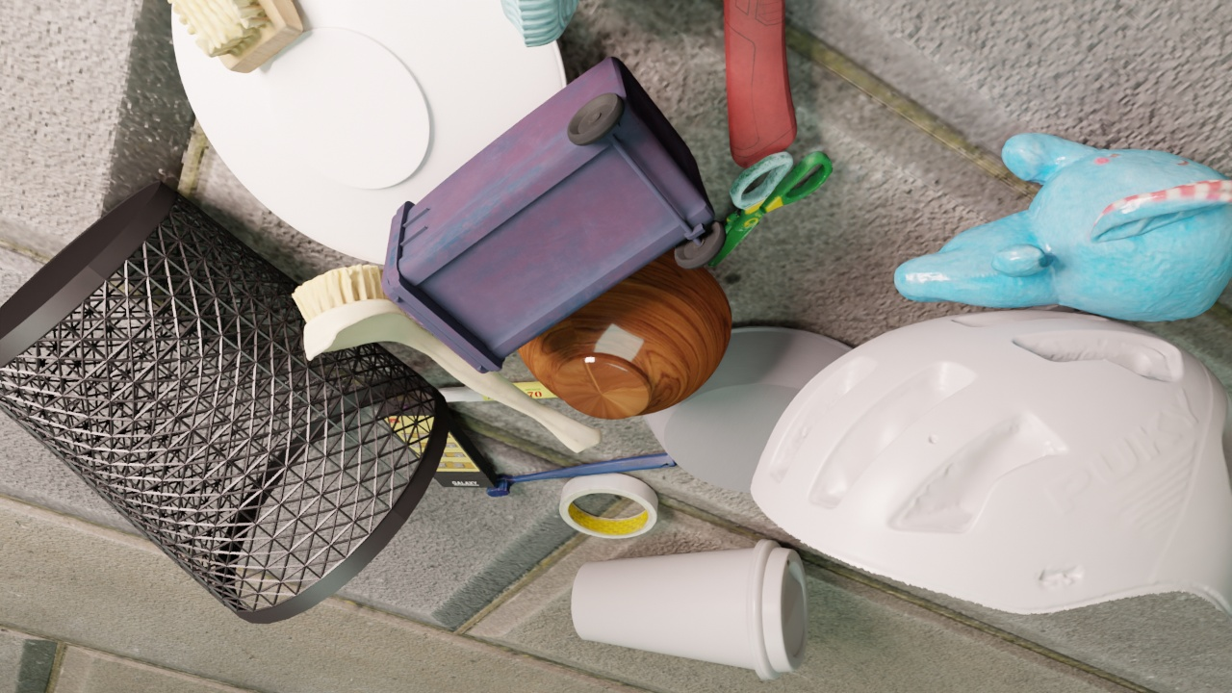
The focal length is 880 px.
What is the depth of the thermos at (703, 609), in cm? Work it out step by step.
Edge pixels: (570, 609), (806, 609)
True size across the line of sight: about 23.9 cm
Apparent size = 806 - 570 = 236 px
Depth = focal length * true size / apparent size = 880 * 23.9 / 236 = 89.1 cm
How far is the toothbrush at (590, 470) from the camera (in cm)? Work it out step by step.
Edge pixels: (488, 488), (670, 457)
True size across the line of sight: about 17.0 cm
Apparent size = sqrt((670 - 488)^2 + (488 - 457)^2) = 185 px
Depth = focal length * true size / apparent size = 880 * 17.0 / 185 = 80.9 cm
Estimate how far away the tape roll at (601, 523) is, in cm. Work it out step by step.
Edge pixels: (559, 506), (657, 506)
True size across the line of sight: about 9.5 cm
Apparent size = 657 - 559 = 98 px
Depth = focal length * true size / apparent size = 880 * 9.5 / 98 = 85.3 cm
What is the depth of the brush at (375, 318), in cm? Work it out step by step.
Edge pixels: (302, 330), (600, 433)
True size across the line of sight: about 22.4 cm
Apparent size = sqrt((600 - 302)^2 + (433 - 330)^2) = 315 px
Depth = focal length * true size / apparent size = 880 * 22.4 / 315 = 62.6 cm
